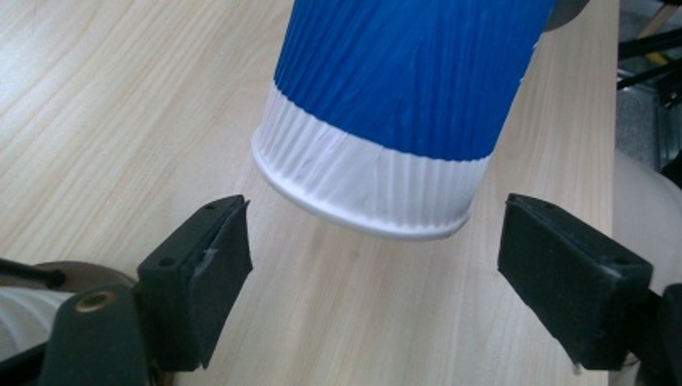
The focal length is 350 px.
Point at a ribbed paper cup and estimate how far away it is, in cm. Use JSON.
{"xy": [399, 74], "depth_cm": 7.7}
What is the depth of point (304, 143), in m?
0.088
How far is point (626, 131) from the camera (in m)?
1.154
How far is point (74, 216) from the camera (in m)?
0.187
